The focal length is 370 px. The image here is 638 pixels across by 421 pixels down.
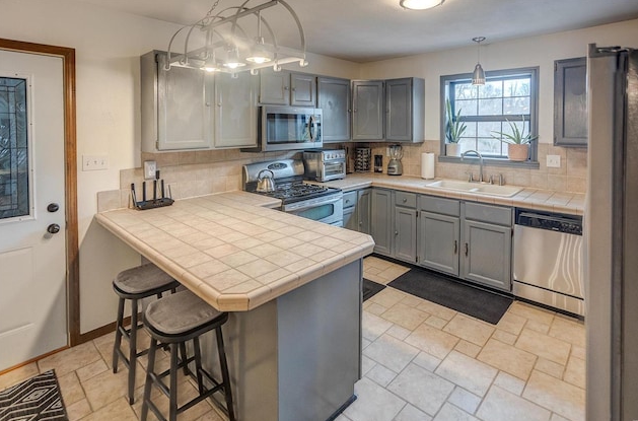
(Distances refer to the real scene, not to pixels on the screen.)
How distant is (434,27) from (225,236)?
2556 mm

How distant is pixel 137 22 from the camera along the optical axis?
279 cm

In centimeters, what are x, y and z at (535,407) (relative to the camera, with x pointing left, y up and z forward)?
(-120, -109, 205)

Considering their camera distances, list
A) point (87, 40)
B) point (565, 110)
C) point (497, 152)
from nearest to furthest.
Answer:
point (87, 40) < point (565, 110) < point (497, 152)

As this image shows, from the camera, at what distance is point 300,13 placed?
110 inches

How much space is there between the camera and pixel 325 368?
1890mm

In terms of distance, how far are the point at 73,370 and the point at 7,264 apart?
804 millimetres

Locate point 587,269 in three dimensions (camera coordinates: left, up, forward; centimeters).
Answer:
(-63, -14, 86)

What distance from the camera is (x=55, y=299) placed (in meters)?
2.61

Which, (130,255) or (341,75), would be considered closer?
(130,255)

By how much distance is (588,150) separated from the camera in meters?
0.84

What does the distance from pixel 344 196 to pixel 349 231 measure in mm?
1826

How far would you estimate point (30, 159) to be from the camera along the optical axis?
2.40 meters

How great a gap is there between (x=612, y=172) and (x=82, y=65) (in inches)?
118

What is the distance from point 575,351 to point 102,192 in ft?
11.7

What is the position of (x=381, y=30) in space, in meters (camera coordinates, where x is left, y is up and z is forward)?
(-0.57, 1.62, 3.34)

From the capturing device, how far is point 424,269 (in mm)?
4000

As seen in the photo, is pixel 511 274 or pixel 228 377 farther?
pixel 511 274

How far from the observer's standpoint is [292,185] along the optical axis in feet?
13.1

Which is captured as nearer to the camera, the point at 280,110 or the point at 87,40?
the point at 87,40

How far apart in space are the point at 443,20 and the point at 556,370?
268 cm

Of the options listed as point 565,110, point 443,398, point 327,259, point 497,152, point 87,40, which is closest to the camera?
point 327,259

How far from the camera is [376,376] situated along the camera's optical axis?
2.32m
